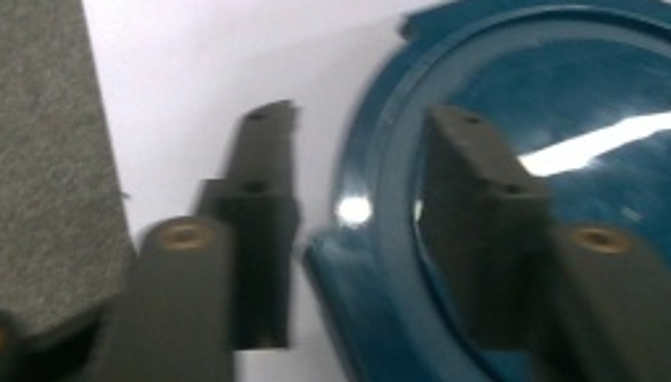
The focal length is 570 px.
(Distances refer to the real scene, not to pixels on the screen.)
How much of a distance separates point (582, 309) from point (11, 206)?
115.2 cm

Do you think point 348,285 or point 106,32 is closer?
point 348,285

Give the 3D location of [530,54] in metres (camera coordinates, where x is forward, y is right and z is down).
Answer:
(0.167, 0.057, -0.040)

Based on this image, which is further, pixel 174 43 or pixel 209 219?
pixel 174 43

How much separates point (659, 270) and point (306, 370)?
0.142m

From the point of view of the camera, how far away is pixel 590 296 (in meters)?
0.065

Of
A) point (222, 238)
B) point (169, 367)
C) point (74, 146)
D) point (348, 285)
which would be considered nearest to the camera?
point (169, 367)

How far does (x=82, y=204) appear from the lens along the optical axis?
104.7 cm

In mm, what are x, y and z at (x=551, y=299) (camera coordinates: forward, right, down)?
(75, 28, 14)

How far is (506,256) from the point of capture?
8.4 centimetres

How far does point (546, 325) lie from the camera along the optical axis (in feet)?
0.255

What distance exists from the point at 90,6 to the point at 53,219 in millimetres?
904

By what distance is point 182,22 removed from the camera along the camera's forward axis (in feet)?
0.772

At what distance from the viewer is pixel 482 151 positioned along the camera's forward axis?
9.6cm

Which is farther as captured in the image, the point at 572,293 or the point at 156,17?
the point at 156,17

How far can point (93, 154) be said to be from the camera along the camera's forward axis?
3.545ft

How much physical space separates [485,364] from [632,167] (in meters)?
0.074

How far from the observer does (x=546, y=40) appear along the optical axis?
168mm

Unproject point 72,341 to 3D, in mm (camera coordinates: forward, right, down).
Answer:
(70, -33, 19)

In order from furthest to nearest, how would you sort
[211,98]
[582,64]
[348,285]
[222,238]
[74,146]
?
[74,146], [211,98], [582,64], [348,285], [222,238]

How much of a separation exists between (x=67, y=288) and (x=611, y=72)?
1015 mm

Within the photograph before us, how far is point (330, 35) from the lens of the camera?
0.777 feet

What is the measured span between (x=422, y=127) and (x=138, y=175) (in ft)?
0.377
